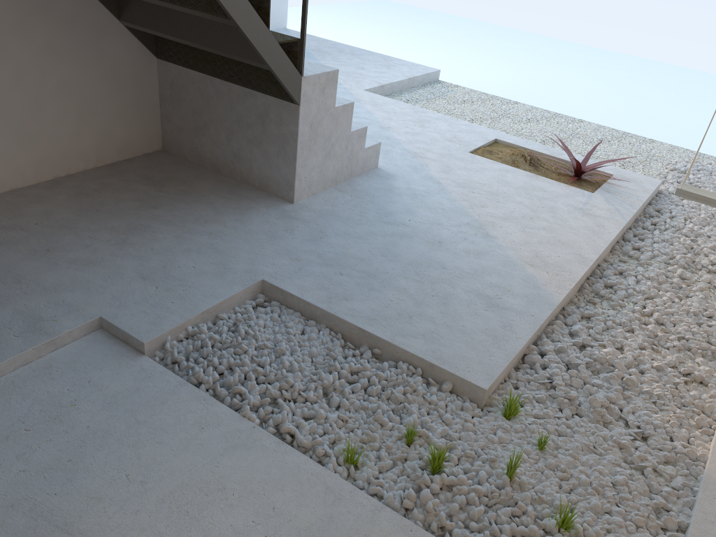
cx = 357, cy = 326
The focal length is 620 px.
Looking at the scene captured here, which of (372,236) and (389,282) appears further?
(372,236)

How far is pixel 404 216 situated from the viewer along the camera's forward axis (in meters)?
3.75

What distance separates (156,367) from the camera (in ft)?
8.02

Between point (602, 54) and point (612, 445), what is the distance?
14.1 meters

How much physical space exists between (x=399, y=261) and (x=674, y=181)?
10.4 ft

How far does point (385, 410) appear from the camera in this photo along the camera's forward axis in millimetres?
2416

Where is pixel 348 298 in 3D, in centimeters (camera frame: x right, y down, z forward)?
(-4, -13, 291)

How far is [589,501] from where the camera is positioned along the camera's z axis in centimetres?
217

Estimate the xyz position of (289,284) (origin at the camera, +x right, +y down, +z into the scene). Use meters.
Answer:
(-0.33, -0.20, 2.96)

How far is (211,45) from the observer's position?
321cm

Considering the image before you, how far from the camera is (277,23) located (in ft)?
26.2

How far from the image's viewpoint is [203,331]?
2.63 m

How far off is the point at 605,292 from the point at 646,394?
0.88m

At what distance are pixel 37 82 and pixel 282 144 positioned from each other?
1328mm

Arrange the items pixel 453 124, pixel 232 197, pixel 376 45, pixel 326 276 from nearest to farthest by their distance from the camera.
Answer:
pixel 326 276 → pixel 232 197 → pixel 453 124 → pixel 376 45

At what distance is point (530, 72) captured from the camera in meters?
11.4

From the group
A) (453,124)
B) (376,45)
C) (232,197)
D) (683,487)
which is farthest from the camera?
(376,45)

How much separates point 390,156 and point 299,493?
3.17 metres

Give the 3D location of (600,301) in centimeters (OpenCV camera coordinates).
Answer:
(134, -14, 341)

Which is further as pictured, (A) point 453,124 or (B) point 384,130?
(A) point 453,124

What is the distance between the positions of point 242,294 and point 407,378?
887 mm

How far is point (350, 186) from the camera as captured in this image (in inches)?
159

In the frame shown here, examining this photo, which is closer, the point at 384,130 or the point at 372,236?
the point at 372,236
